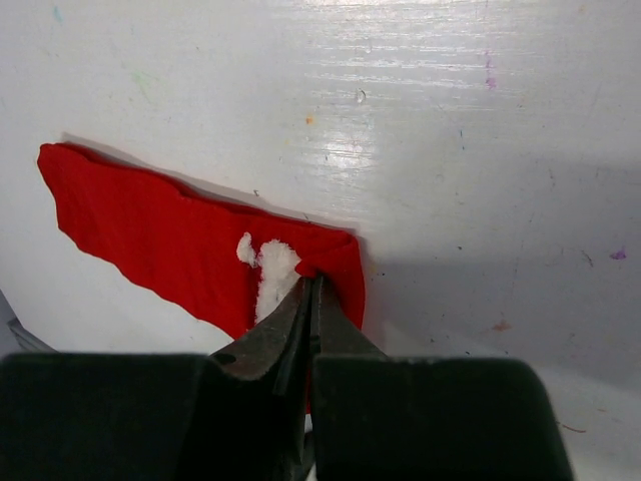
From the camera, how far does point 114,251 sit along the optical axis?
0.24 metres

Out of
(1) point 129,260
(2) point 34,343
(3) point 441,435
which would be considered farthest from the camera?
(2) point 34,343

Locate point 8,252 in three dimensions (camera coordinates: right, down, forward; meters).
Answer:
(-0.341, 0.014, 0.415)

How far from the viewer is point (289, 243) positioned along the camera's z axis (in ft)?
0.50

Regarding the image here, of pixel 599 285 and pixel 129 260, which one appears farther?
pixel 129 260

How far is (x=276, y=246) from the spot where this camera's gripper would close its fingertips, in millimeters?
22

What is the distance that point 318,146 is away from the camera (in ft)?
0.44

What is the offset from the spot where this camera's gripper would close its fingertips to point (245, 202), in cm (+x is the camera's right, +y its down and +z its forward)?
(-3.0, -3.4, 1.9)

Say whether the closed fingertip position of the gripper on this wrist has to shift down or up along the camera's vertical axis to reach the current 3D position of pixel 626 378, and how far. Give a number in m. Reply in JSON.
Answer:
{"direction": "down", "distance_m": 0.022}

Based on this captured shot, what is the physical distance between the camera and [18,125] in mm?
256

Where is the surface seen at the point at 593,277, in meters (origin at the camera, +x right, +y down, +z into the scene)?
(0.072, 0.010, 0.105)

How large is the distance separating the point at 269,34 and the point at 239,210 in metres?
0.07

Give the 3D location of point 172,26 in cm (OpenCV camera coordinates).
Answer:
(-5.8, -7.9, 14.5)

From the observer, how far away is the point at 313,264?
0.472ft

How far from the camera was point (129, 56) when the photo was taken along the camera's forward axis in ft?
0.55

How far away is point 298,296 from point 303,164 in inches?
1.91

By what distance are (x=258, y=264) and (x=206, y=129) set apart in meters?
0.06

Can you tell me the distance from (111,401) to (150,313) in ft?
0.89

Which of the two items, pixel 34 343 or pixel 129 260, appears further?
pixel 34 343

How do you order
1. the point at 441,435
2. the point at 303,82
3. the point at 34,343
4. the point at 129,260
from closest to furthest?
1. the point at 441,435
2. the point at 303,82
3. the point at 129,260
4. the point at 34,343

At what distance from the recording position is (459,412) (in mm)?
31

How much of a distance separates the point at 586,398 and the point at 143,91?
8.07 inches

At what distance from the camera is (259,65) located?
0.13 metres

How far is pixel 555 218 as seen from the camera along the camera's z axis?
0.10 meters

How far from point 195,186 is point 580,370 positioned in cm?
16.6

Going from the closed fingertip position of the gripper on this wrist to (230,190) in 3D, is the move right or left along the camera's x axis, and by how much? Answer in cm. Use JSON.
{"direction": "left", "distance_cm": 3.7}

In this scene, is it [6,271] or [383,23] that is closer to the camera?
[383,23]
